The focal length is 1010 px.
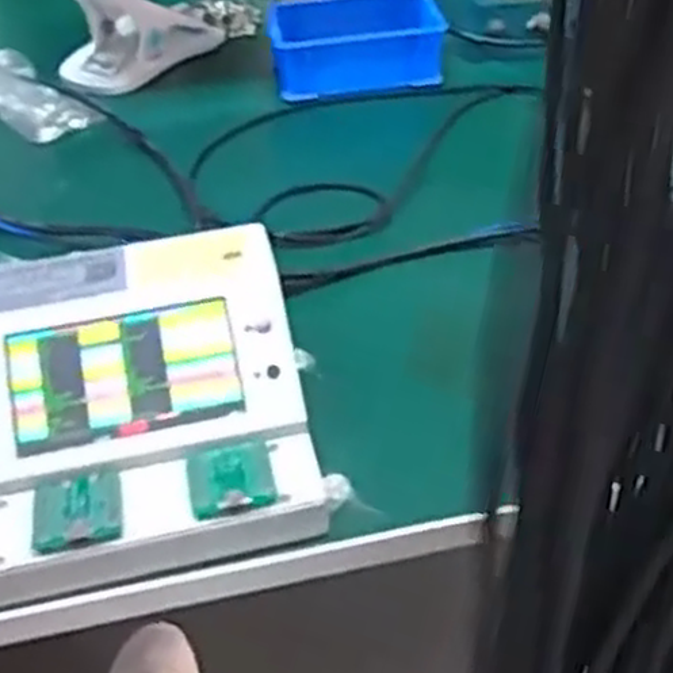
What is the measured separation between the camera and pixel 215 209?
71.6 centimetres

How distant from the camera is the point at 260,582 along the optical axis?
0.519 m

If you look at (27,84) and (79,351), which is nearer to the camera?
(79,351)

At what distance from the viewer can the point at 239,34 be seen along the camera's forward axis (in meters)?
0.957

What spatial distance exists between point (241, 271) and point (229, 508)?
0.423 feet

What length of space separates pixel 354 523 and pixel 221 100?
1.499ft

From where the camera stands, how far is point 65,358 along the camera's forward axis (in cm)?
51.6

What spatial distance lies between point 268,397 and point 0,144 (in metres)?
0.422

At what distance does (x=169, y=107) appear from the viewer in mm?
839

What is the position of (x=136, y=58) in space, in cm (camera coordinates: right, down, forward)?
(-17.5, -24.3, 88.0)

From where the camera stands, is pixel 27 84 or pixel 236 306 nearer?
pixel 236 306

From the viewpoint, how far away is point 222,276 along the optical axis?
533 mm

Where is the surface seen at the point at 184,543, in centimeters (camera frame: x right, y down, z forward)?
(-7.0, 9.6, 48.0)

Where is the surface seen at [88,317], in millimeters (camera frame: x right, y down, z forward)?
(-127, -10, 524)

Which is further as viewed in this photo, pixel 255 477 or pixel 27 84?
pixel 27 84

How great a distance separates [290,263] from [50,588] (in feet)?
0.871

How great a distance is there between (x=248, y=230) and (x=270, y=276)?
3.9 cm

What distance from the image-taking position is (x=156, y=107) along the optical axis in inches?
33.12

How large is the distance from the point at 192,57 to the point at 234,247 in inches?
16.94

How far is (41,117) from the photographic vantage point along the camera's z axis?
0.821 metres

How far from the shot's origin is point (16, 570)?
46.9 cm
